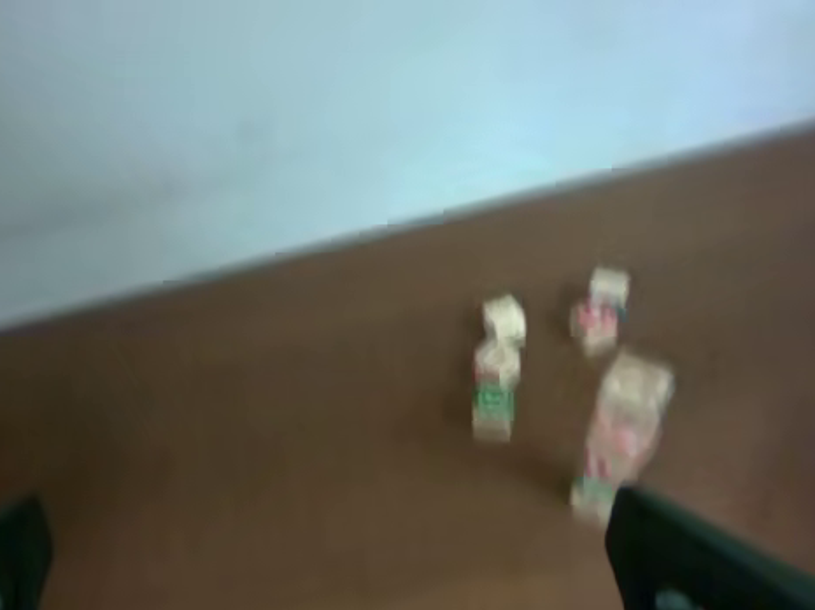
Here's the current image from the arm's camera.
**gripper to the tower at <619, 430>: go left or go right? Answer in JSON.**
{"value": "right"}

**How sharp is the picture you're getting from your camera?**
Blurry and out of focus

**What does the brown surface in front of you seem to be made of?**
Probably wood

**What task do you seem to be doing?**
I seem to be handling or stacking small blocks on a brown surface.

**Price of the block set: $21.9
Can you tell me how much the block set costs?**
The block set costs $21.9.

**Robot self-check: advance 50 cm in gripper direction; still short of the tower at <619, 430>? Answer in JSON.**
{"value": false}

